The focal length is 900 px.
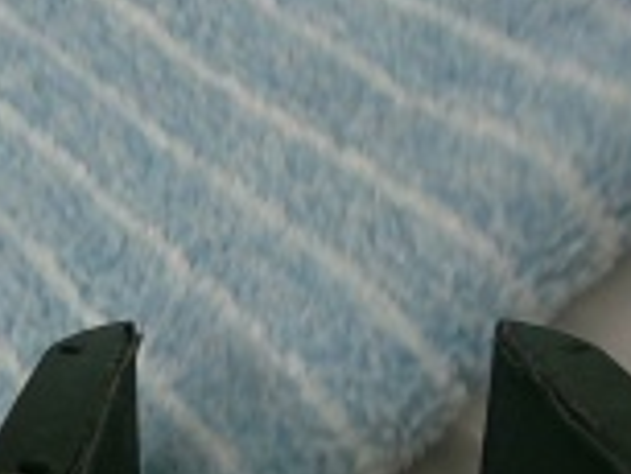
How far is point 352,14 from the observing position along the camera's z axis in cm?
15.5

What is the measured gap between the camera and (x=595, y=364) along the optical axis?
0.283ft

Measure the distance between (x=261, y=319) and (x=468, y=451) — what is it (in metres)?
0.03

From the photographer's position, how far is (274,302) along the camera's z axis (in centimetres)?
11.9

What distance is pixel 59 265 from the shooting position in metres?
0.14

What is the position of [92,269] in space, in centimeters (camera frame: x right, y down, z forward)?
(-3.5, 0.5, 13.9)

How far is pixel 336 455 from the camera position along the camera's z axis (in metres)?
0.10

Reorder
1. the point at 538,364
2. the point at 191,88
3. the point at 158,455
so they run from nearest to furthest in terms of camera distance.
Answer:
the point at 538,364, the point at 158,455, the point at 191,88

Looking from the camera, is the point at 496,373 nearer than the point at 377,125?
Yes

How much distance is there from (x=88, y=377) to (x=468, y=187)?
0.06m

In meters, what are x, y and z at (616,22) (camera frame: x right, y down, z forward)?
(0.039, -0.028, 0.125)

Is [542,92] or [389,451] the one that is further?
[542,92]

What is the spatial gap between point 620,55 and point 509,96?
0.048ft

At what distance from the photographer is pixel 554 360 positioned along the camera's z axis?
87 millimetres

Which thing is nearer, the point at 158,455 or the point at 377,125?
the point at 158,455

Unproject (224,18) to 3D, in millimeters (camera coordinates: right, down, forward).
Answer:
(-17, -39, 167)

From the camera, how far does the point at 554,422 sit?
0.08 m

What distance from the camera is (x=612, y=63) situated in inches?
4.77

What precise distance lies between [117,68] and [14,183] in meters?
0.03

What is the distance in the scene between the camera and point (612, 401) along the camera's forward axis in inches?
3.11

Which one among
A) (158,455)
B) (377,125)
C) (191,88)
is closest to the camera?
(158,455)

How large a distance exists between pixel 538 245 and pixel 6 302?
0.272 feet

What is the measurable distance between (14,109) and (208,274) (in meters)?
0.06
